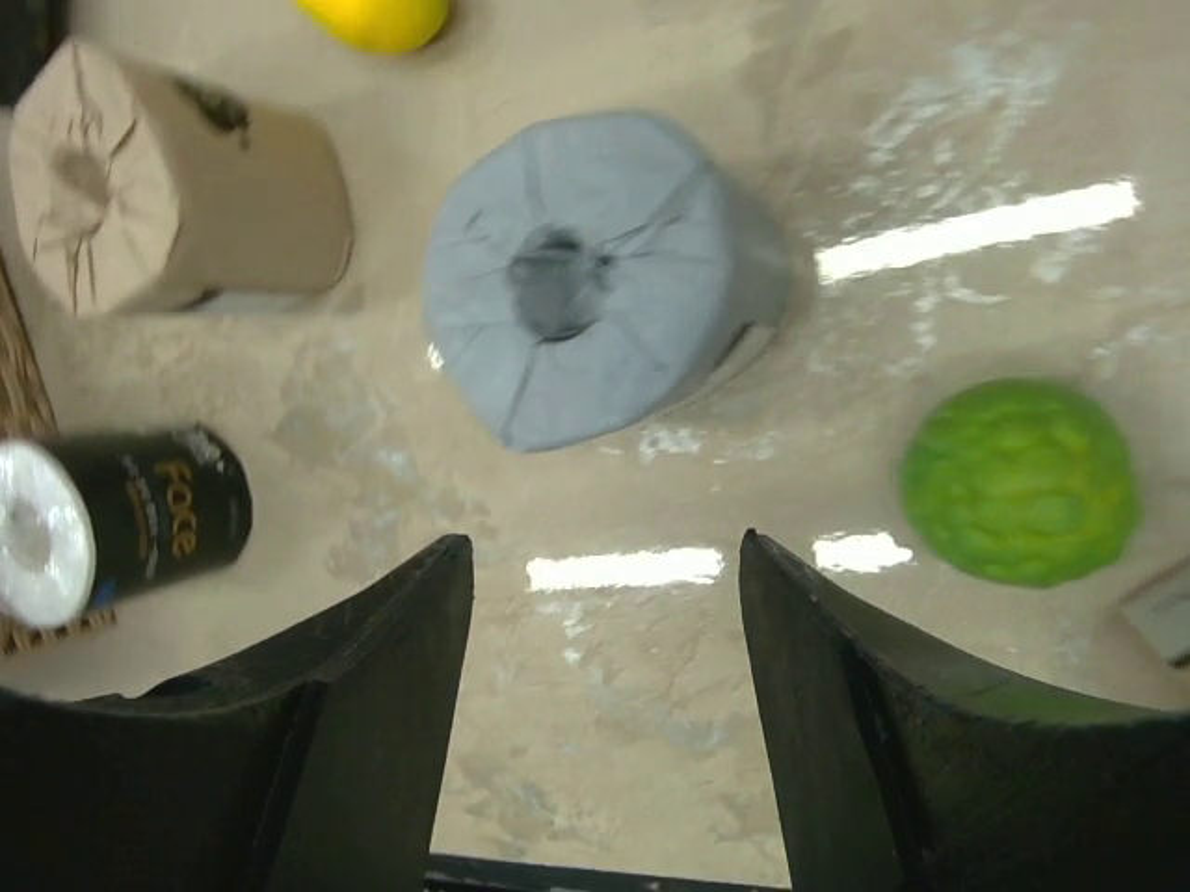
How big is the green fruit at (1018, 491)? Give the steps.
Real span ≈ 7.1 cm
Edges: (994, 381), (1040, 586)
Span in the image = √((1040 - 994)² + (586 - 381)²) = 210 px
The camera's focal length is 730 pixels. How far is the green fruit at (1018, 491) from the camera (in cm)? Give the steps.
Distance = focal length × real span / span in the image = 730 × 7.1 / 210 = 24.7 cm
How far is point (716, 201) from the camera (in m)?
0.211
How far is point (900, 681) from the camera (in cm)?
7.4
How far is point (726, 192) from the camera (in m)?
0.214
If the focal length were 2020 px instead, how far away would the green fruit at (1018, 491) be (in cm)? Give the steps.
Distance = focal length × real span / span in the image = 2020 × 7.1 / 210 = 68.3 cm
